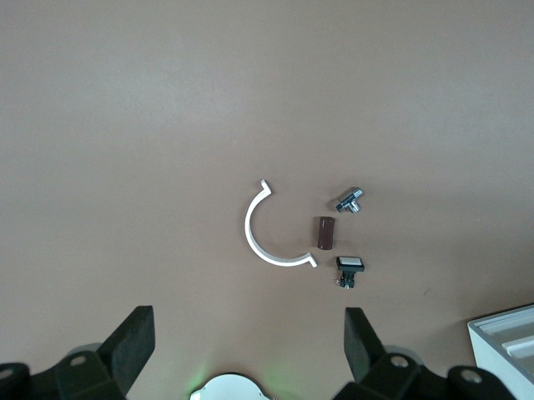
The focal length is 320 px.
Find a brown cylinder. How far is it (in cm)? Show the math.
Location: (325, 242)
Edge pixels: (324, 249), (327, 217)
Apparent size = √((327 − 324)² + (249 − 217)²) = 32 px
True size ≈ 6.4 cm
Depth = focal length × true size / apparent size = 320 × 6.4 / 32 = 64.0 cm
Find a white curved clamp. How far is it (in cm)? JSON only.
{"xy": [304, 258], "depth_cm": 63.9}
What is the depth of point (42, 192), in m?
0.647
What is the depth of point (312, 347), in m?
0.702
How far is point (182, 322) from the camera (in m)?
0.698
